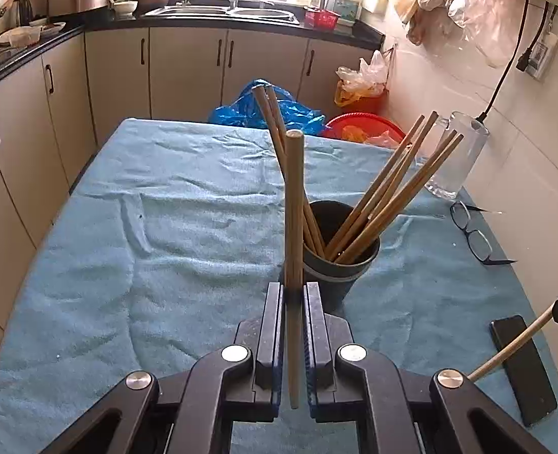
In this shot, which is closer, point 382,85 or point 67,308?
point 67,308

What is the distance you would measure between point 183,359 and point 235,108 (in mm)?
815

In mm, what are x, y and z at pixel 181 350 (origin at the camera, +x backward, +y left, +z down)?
(-276, 94, 119)

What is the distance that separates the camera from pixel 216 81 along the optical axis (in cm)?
134.5

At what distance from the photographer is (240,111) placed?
3.039ft

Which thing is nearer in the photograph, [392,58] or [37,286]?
[37,286]

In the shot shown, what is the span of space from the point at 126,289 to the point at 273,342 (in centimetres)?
27.6

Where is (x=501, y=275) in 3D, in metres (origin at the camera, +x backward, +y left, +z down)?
(-0.410, -0.359, 0.085)

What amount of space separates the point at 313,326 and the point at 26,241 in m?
1.333

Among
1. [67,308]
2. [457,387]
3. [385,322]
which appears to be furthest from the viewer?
[385,322]

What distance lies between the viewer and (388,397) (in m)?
0.064

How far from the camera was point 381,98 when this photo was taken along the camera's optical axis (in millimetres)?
1217

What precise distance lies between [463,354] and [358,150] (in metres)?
0.427

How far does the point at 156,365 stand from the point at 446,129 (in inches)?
21.97

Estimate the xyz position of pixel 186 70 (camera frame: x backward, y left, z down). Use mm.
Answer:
(-1292, 442, -724)

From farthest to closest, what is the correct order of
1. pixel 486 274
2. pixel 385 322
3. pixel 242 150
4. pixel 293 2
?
pixel 293 2
pixel 242 150
pixel 486 274
pixel 385 322

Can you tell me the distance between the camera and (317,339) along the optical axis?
0.088 meters

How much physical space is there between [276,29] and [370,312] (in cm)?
128.9

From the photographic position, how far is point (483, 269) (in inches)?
16.36

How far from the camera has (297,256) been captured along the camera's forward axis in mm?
118

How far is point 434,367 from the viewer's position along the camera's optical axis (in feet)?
0.972

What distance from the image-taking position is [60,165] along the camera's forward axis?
1176mm

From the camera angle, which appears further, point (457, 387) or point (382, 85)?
point (382, 85)
